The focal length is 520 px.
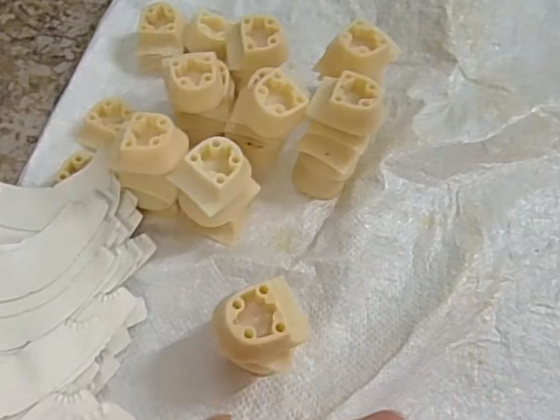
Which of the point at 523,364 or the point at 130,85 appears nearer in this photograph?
the point at 523,364

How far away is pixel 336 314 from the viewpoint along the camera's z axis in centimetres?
33.3

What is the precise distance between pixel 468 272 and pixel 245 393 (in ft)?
0.541

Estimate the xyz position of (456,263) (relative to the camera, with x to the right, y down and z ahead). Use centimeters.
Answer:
(11.7, 3.6, 35.8)

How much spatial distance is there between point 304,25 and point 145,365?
0.312 meters

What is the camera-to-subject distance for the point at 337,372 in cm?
31.7

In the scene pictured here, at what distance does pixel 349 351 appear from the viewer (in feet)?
1.071

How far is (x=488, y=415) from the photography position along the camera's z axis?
0.319 metres

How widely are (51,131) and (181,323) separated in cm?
17.2

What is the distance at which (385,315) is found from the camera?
1.117 ft

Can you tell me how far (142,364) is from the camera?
304 millimetres

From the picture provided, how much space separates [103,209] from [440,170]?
9.53 inches

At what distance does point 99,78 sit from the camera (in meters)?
0.398

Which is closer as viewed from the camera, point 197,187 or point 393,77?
point 197,187

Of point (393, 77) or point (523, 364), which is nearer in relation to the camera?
point (523, 364)

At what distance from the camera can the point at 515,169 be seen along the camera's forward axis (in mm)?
412

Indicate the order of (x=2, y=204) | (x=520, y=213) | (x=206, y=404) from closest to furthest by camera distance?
(x=206, y=404) → (x=2, y=204) → (x=520, y=213)

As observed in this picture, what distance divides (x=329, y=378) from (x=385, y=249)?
0.096 m

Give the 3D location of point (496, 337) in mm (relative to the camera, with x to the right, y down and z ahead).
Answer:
(137, 81, 343)

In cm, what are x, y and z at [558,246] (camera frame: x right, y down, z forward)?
(19.4, 2.5, 38.1)

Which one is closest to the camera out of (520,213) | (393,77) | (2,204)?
(2,204)

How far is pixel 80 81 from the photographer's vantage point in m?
0.390

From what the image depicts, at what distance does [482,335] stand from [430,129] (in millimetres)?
151
